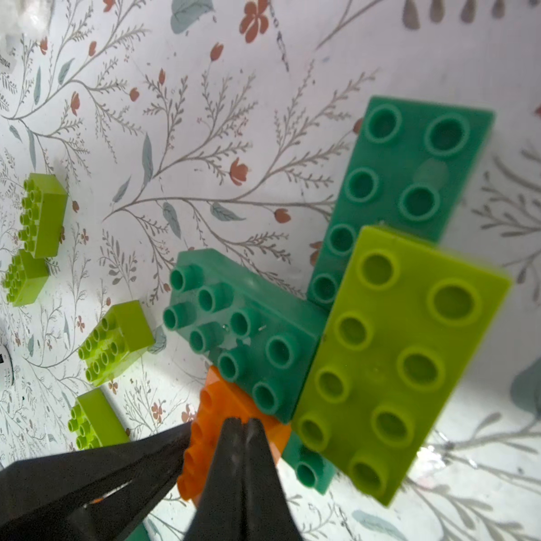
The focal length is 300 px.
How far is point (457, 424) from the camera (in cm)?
10.1
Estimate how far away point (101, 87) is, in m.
0.212
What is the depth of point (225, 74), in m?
0.145
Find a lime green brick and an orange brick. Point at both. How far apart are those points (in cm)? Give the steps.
Lime green brick: pixel (43, 204), depth ≈ 25.1 cm
Orange brick: pixel (224, 403), depth ≈ 10.9 cm
Offset in the image plane ≈ 18.4 cm
Depth offset = 25.1 − 10.9 = 14.2 cm
Straight-line distance = √(offset in the image plane² + depth offset²) = √(18.4² + 14.2²) = 23.2 cm
